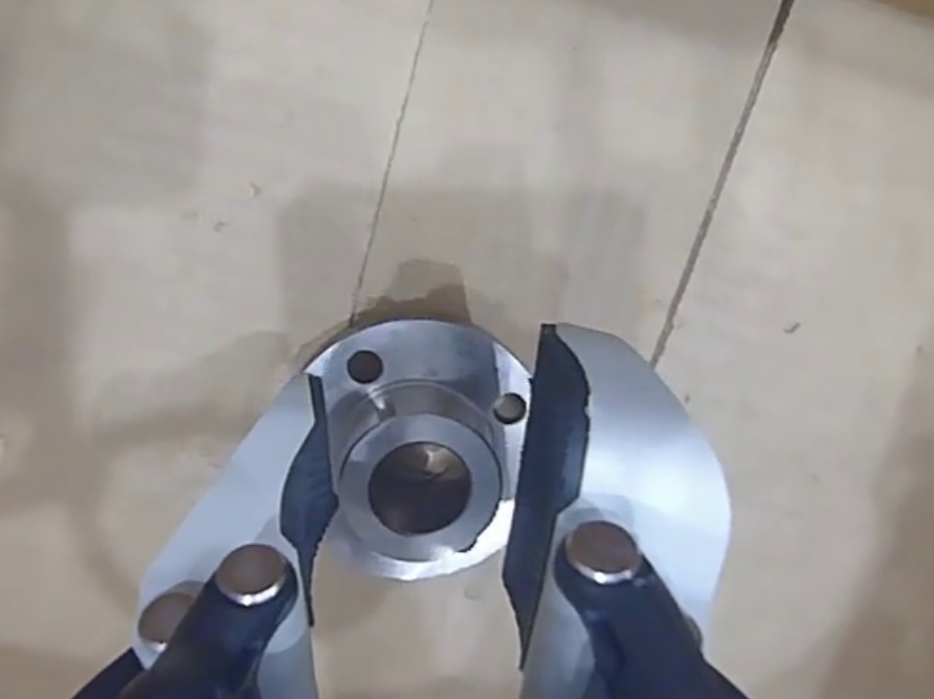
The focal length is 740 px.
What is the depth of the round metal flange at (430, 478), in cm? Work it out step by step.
True span: about 4.5 cm
Opposite edges: (412, 319), (441, 573)
Span in pixels = sqrt((441 - 412)^2 + (573 - 319)^2) = 256 px
Distance = focal length * true span / span in pixels = 740 * 4.5 / 256 = 13.0 cm
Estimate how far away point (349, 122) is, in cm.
13.7
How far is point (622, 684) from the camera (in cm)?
7.6
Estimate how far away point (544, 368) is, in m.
0.121
